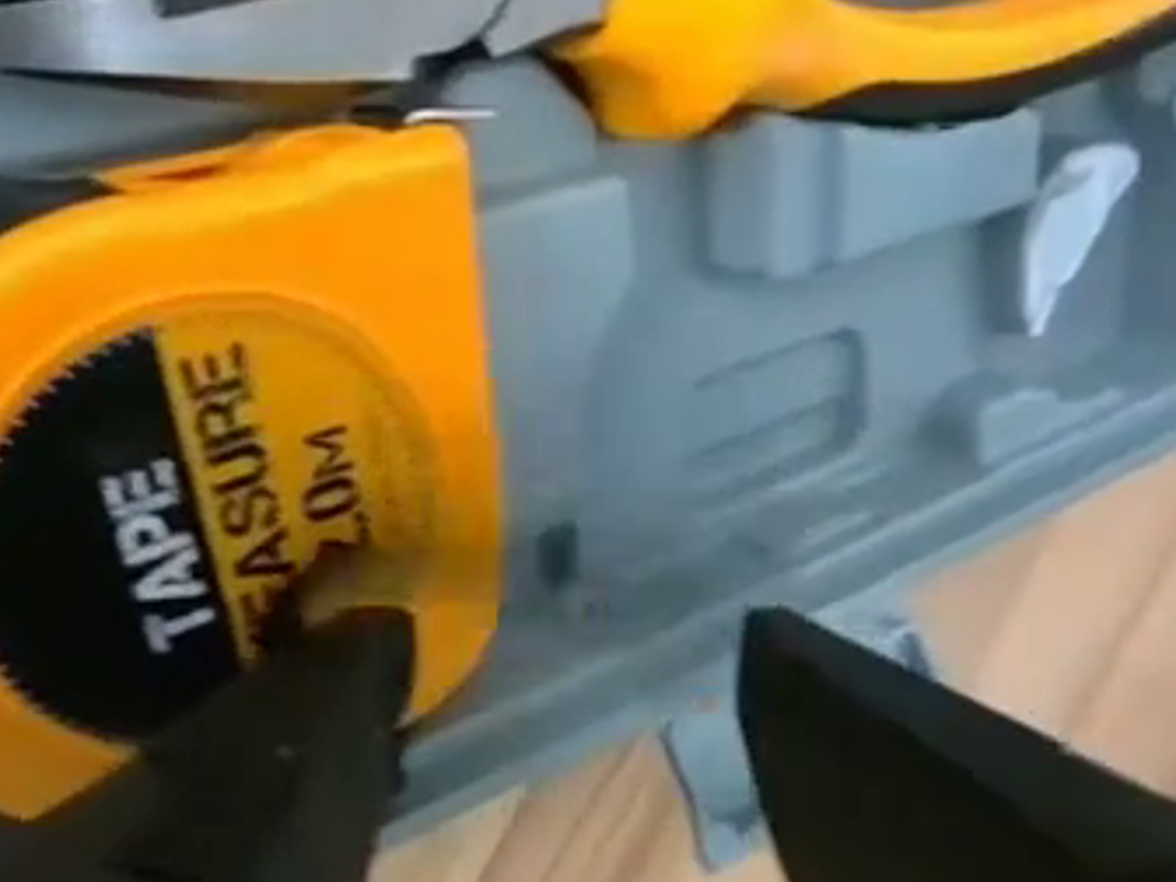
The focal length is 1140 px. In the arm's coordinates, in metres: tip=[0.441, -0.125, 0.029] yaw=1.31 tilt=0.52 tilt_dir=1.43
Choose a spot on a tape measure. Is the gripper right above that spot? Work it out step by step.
Tape measure: at (155, 407)
Where the gripper would land: (506, 602)
Offset right in the image ≈ -0.039 m
Offset up in the image ≈ 0.028 m
Image right, in the arm's axes = (cos(yaw), sin(yaw)) = (cos(1.31), sin(1.31)) = (0.258, 0.966)
Image up, in the arm's axes = (-sin(yaw), cos(yaw)) = (-0.966, 0.258)
Move = offset right × image right + offset up × image up = -0.039 × (0.258, 0.966) + 0.028 × (-0.966, 0.258) = (-0.037, -0.030) m
New position = tip + move = (0.441, -0.125) + (-0.037, -0.030) = (0.404, -0.155) m
Distance to move = √((-0.037)² + (-0.030)²) = 0.048 m
Lined up (within 0.02 m)? 0.048 ≥ 0.02, so no
